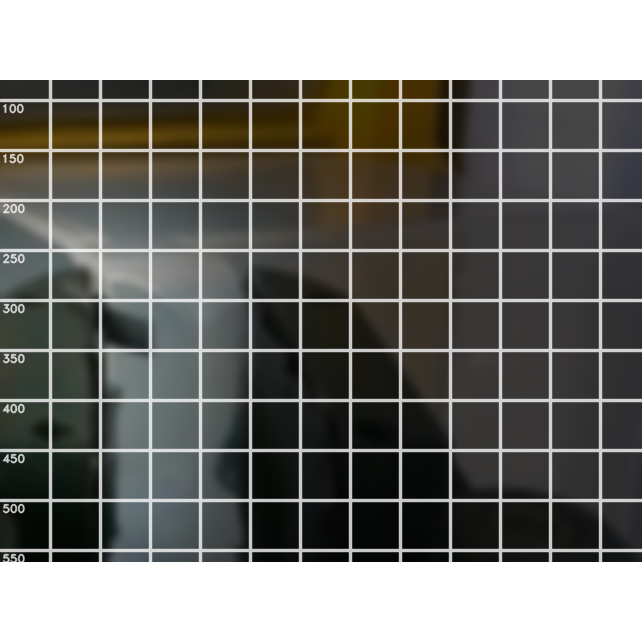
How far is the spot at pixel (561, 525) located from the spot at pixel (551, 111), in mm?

130 millimetres

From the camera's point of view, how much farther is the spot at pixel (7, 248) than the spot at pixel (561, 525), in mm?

98 millimetres

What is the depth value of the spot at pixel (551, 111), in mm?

197 millimetres

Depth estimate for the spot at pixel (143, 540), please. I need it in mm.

91 millimetres

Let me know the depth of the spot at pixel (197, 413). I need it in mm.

92 millimetres

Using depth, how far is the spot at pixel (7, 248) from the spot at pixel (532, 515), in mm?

122 millimetres

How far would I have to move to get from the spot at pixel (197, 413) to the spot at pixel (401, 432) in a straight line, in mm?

20 millimetres

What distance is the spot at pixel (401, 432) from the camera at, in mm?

80 millimetres

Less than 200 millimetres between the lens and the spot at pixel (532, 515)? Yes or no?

Yes

